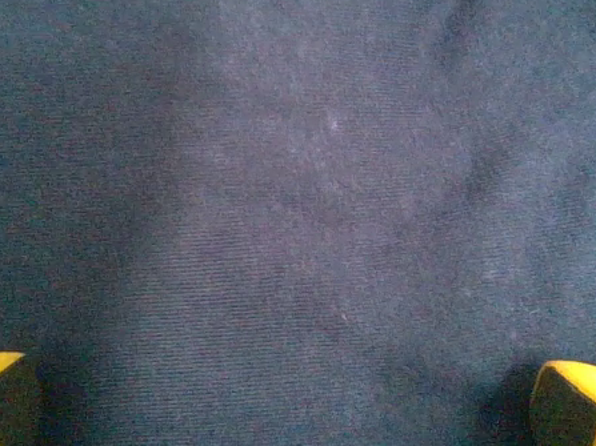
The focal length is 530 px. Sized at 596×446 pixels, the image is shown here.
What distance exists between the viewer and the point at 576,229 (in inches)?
4.20

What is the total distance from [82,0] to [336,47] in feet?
0.20

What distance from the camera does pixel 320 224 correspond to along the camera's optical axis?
0.11 meters

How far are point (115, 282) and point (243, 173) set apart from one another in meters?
0.03

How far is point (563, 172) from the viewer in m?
0.11

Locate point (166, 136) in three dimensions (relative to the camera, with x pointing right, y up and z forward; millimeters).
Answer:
(-28, 18, 109)

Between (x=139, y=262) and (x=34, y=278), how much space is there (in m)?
0.02

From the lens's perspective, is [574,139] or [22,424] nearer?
[22,424]

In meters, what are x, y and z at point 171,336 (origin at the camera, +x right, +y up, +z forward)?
(-0.024, -0.022, 0.101)

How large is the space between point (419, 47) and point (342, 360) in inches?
2.70

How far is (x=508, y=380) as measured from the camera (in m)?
0.10

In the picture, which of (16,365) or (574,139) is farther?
(574,139)

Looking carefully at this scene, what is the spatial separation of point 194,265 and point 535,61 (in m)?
0.09

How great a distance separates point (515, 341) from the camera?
102mm

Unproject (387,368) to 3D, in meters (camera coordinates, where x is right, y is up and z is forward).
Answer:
(0.017, -0.027, 0.101)

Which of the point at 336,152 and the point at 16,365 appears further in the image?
the point at 336,152

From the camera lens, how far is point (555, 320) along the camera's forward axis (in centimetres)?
10.3

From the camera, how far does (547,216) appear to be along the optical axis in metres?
0.11

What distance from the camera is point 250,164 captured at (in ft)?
0.36

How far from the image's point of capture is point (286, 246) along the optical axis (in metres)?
0.10
